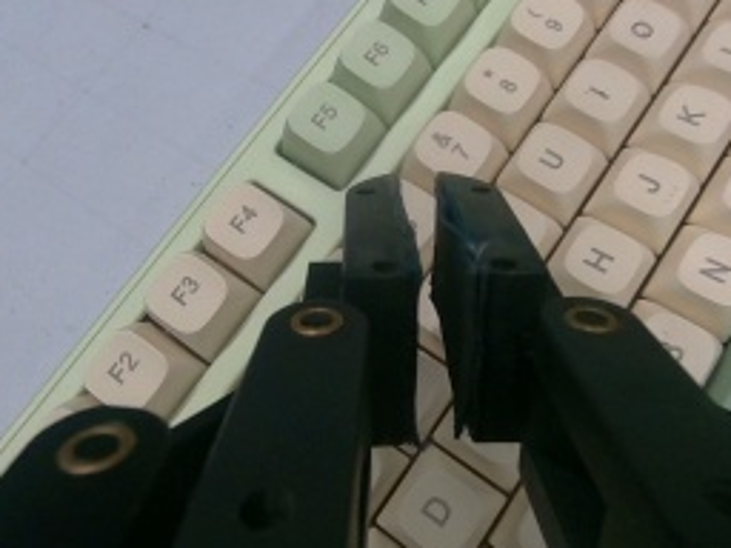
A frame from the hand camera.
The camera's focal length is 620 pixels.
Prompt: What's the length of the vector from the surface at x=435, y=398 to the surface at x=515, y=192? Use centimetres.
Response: 4.6 cm

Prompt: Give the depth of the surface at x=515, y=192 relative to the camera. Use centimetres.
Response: 12.9 cm

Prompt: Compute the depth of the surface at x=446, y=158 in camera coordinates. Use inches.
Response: 5.1 in

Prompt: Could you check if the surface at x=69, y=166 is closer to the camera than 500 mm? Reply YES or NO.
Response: YES

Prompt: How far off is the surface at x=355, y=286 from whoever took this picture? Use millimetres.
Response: 82 mm

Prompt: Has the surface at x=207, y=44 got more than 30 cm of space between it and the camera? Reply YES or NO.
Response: NO

